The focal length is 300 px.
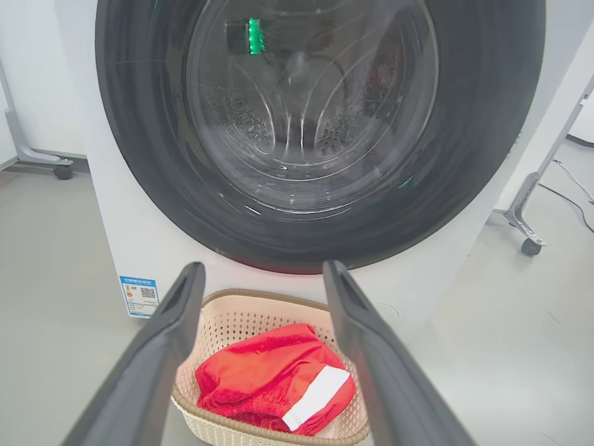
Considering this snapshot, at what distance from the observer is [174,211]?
16.14 inches

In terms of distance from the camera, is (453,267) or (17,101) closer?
(453,267)

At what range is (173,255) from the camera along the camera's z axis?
1.514 ft

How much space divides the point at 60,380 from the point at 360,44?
0.678 meters

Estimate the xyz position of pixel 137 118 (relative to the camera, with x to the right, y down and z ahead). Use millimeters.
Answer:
(-192, -127, 349)

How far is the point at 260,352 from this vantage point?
443 millimetres

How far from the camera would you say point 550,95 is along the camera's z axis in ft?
1.162

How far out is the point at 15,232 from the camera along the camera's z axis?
27.08 inches

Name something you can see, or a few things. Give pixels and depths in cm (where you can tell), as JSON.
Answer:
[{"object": "blue label", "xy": [140, 296], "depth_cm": 49.9}, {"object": "steel drum", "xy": [296, 124]}, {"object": "washing machine", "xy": [134, 247], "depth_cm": 45.0}]

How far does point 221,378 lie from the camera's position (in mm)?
405

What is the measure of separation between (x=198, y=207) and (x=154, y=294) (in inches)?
7.77

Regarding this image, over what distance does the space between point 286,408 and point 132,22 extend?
49.0cm

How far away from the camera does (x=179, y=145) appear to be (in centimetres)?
39.2

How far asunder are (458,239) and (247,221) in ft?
0.982

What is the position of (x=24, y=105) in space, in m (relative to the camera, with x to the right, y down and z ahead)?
(-0.847, -0.371, 0.842)

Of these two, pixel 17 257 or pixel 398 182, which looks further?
pixel 17 257

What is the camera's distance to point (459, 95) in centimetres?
36.1
